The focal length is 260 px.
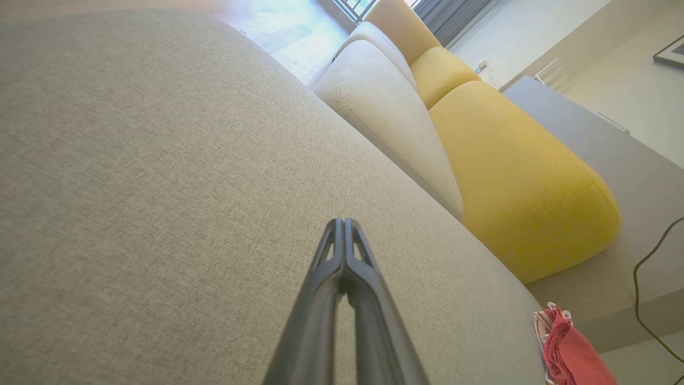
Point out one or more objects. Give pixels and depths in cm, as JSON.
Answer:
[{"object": "garment", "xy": [568, 352], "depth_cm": 40.2}]

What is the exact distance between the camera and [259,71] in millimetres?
340

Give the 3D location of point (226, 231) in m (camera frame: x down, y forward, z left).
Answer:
(0.031, 0.172, 0.075)

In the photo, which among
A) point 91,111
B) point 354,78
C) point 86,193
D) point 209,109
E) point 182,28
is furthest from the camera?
point 354,78

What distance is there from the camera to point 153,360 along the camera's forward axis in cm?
11.9

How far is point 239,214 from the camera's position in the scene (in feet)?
0.606

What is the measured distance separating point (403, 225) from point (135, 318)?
0.273 m

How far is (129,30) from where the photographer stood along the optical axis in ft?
0.760

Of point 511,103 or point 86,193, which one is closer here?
point 86,193

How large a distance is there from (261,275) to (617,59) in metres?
2.283

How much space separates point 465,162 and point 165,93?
1017 millimetres

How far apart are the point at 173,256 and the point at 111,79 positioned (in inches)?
5.71

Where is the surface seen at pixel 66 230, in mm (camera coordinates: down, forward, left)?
(22, 122, 135)

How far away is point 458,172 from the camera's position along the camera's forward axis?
3.299ft

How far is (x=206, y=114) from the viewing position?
0.732ft

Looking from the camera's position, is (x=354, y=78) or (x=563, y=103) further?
(x=563, y=103)

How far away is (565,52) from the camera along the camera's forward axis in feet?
5.077

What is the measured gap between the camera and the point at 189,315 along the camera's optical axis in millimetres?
136
